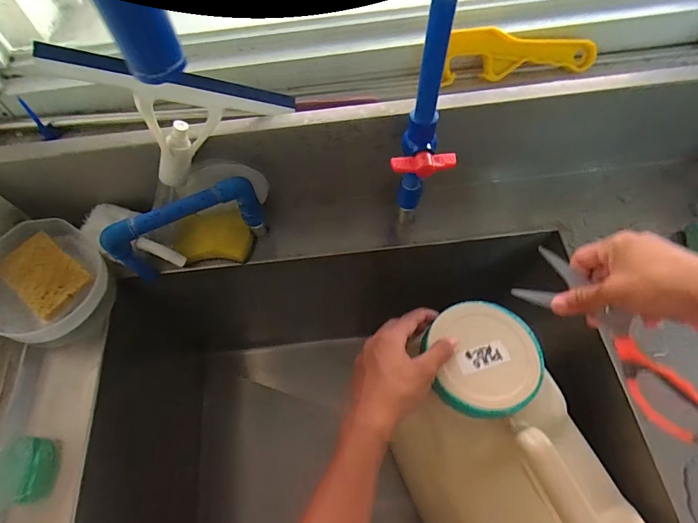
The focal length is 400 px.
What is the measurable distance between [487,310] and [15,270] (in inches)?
22.02

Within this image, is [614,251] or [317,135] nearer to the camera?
[614,251]

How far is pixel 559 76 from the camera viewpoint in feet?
1.677

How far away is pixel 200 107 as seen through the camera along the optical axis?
0.422m

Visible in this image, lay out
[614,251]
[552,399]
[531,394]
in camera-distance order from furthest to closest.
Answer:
1. [552,399]
2. [531,394]
3. [614,251]

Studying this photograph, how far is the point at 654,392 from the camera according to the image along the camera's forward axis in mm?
381

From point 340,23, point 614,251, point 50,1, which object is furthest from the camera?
point 50,1

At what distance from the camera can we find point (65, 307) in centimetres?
46.0

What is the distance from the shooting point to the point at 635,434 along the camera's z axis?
0.454m

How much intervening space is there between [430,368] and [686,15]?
0.558m

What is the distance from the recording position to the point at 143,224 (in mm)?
435

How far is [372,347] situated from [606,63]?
461mm

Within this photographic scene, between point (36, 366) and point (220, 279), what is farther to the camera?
point (220, 279)

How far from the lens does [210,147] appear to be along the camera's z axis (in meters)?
0.444

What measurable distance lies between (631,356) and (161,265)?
0.551 m

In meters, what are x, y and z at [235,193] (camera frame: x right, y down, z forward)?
(-0.133, -0.080, 0.462)

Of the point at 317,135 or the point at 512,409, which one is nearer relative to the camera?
the point at 512,409

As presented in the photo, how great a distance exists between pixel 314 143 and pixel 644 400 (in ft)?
1.356

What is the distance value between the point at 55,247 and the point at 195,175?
0.205 m

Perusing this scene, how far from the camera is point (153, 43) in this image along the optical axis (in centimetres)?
13.1

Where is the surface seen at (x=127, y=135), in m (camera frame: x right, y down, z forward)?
(-0.258, -0.147, 0.453)

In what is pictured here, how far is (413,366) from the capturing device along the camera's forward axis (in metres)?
0.401

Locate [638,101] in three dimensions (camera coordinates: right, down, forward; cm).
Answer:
(36.9, -20.6, 54.4)
